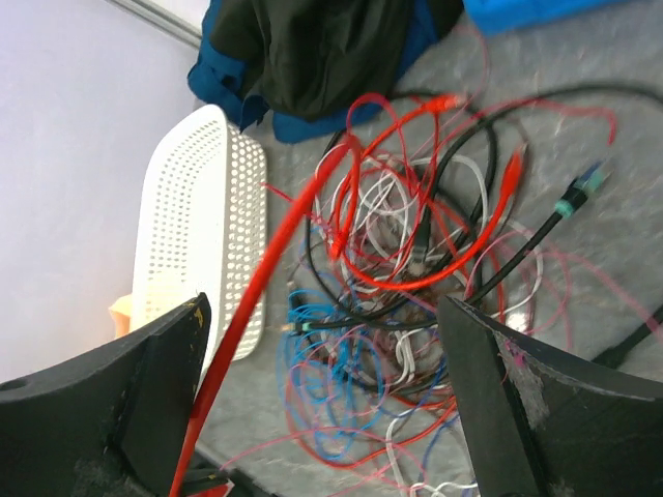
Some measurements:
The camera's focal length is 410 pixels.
The lateral correction needed for the blue bin at (495, 16) is to the right.
The distance between the camera and the blue bin at (495, 16) comes out to 30.8 cm.
